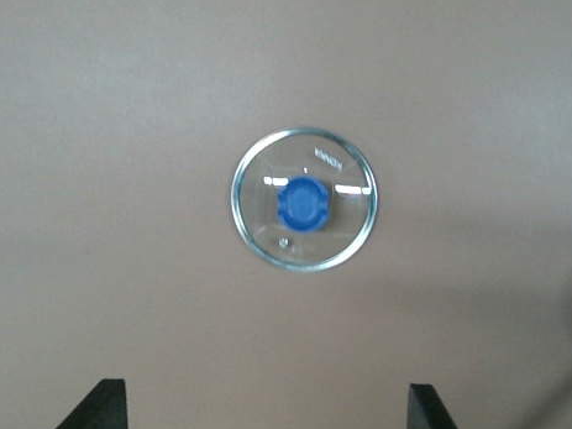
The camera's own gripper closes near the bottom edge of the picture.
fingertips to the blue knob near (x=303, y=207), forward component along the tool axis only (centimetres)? The axial distance from the jaws to the blue knob near (x=303, y=207) is 33.5 cm.
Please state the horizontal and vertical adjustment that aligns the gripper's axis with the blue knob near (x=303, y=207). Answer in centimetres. The sideways and vertical offset from the gripper's axis to the blue knob near (x=303, y=207) is 1.5 cm to the right and 5.7 cm up.
